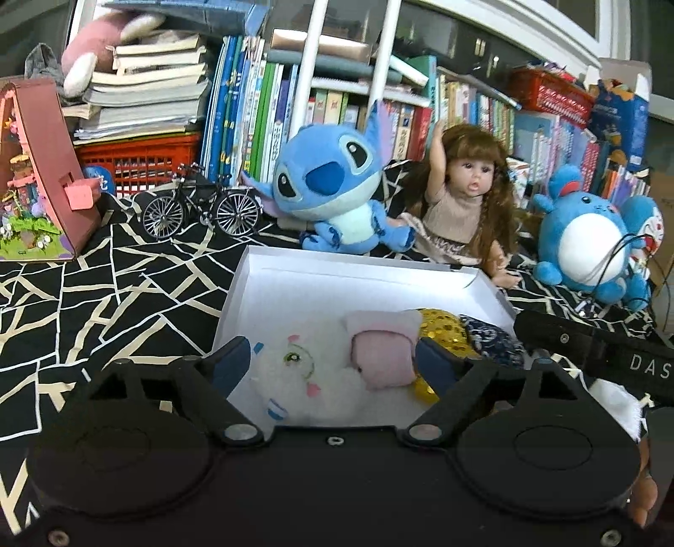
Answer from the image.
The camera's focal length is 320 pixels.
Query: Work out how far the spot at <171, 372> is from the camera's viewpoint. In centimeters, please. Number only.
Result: 8.0
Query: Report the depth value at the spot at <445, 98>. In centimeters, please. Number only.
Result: 51.2
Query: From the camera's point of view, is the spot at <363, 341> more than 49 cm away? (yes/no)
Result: No.
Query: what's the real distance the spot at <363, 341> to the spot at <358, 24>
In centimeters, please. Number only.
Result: 75.4
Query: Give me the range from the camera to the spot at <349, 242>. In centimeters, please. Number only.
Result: 42.9
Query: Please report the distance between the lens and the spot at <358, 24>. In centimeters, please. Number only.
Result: 60.8
